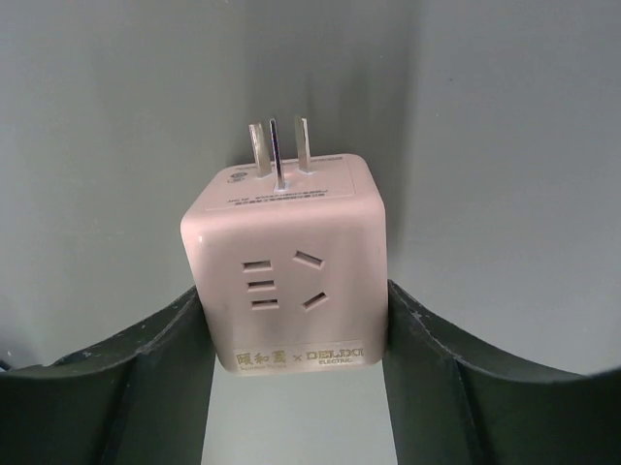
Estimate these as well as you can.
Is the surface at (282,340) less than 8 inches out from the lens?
yep
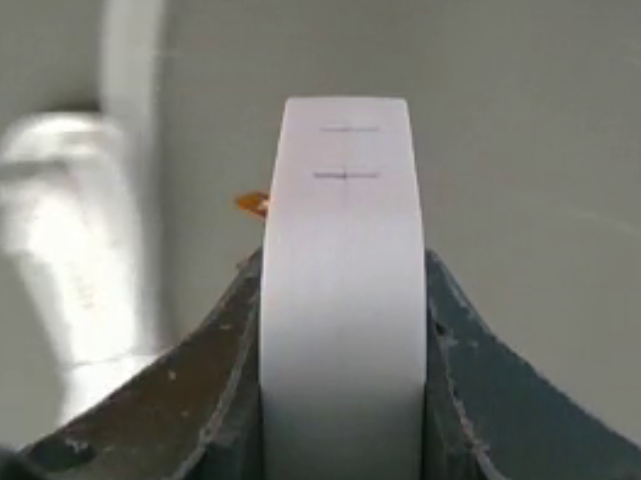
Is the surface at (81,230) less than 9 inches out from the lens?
nope
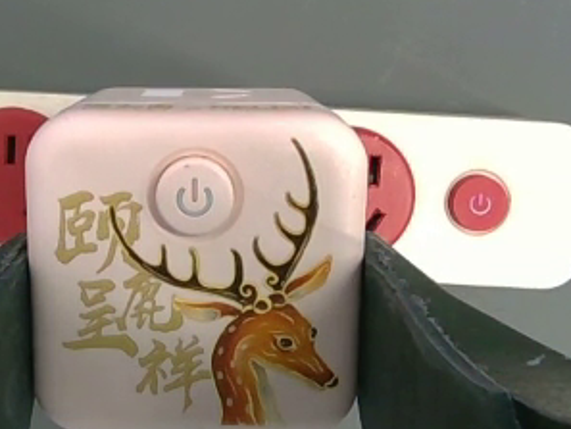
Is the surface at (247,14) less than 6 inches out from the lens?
nope
